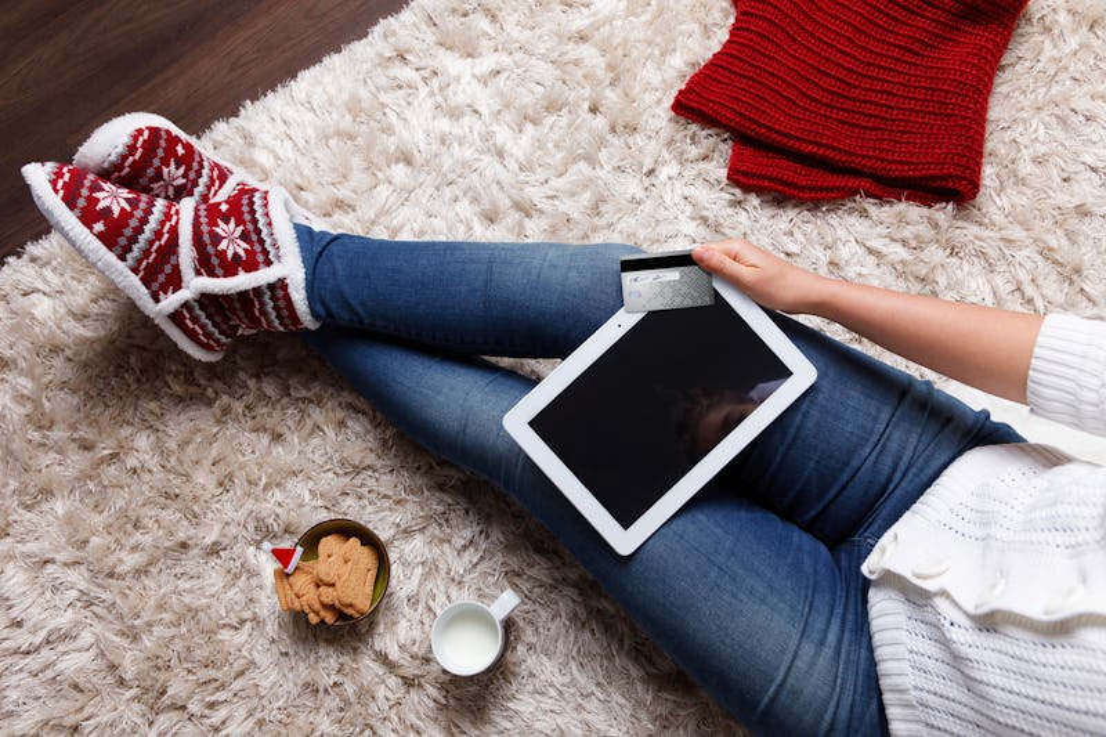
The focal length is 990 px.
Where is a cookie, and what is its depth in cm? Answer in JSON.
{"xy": [355, 577], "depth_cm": 99.1}
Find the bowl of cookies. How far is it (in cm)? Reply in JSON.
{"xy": [335, 574], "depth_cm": 98.5}
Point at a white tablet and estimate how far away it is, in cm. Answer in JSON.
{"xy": [658, 409], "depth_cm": 89.6}
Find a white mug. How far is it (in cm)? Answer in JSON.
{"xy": [472, 635], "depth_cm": 100.2}
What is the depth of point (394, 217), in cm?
112.9
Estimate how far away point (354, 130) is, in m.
1.14
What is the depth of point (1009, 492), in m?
0.78
